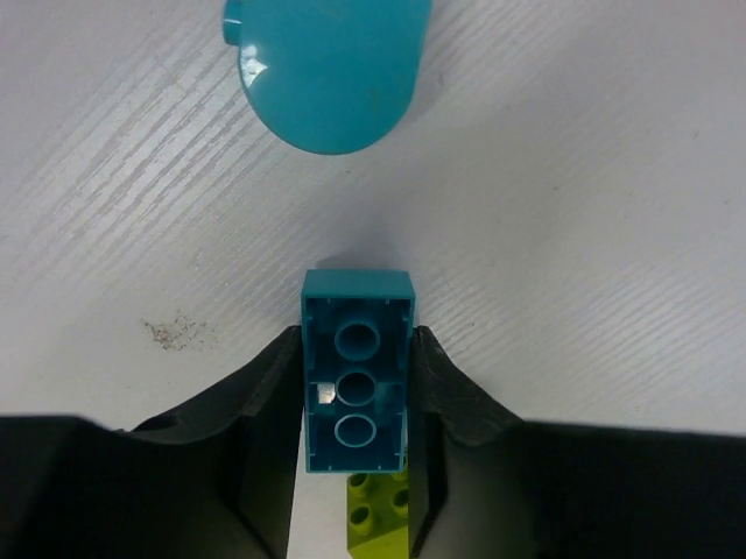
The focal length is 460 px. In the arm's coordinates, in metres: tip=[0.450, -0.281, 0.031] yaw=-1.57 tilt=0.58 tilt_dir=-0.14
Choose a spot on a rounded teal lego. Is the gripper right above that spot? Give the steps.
Rounded teal lego: pixel (328, 66)
Spot straight below the gripper: (351, 338)
Offset right in the image ≈ -0.006 m
Offset up in the image ≈ 0.077 m
Image right, in the arm's axes = (cos(yaw), sin(yaw)) = (cos(-1.57), sin(-1.57)) = (0.001, -1.000)
Image up, in the arm's axes = (-sin(yaw), cos(yaw)) = (1.000, 0.001)
Move = offset right * image right + offset up * image up = -0.006 * (0.001, -1.000) + 0.077 * (1.000, 0.001) = (0.077, 0.006) m
Target = tip + move = (0.450, -0.281) + (0.077, 0.006) = (0.527, -0.275) m
Length of the move = sqrt(0.077^2 + 0.006^2) = 0.077 m
Lined up (within 0.02 m)? 0.077 >= 0.02, so no
